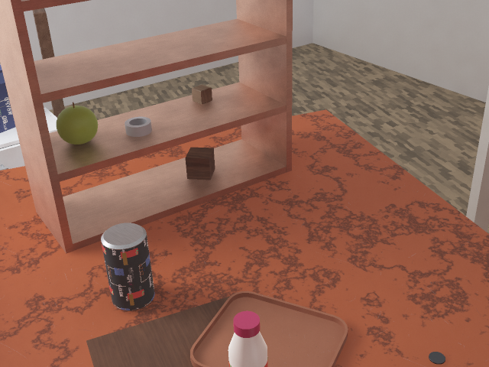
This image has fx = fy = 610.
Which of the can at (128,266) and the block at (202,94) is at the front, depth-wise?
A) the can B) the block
A
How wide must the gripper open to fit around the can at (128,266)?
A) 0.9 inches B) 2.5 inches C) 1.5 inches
B
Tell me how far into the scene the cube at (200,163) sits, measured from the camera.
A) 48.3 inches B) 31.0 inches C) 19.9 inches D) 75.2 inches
A
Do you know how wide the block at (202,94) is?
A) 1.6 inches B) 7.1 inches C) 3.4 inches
A
